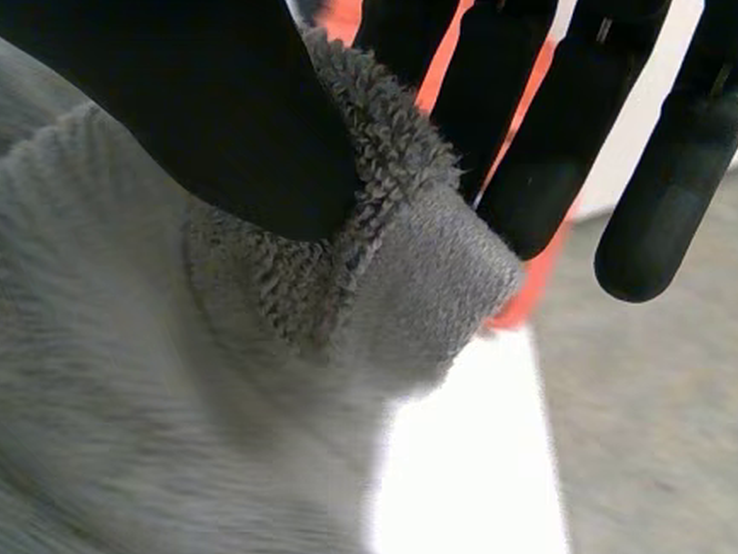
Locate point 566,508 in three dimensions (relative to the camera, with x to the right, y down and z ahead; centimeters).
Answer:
(19.4, 22.8, 64.2)

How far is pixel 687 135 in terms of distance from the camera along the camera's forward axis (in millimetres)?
125

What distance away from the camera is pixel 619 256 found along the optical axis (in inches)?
5.15

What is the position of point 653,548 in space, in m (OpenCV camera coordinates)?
(0.257, 0.245, 0.582)

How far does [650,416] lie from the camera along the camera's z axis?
65.6 centimetres

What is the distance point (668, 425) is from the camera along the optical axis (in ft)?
2.103

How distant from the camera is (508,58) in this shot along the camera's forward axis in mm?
145

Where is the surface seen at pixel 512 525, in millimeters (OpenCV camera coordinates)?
(101, 175, 463)

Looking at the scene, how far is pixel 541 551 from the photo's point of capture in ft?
1.683

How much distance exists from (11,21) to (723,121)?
0.117 meters

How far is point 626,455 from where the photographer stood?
64.5 cm

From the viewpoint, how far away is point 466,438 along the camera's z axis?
428 mm

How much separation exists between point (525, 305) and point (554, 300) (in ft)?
0.927

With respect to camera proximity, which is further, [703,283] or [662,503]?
[703,283]

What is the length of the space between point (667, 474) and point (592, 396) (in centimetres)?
11.5

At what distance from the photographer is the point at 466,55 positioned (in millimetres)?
145

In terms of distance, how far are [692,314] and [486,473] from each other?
0.381 metres

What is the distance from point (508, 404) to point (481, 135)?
0.454m

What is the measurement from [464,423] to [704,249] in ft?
1.502
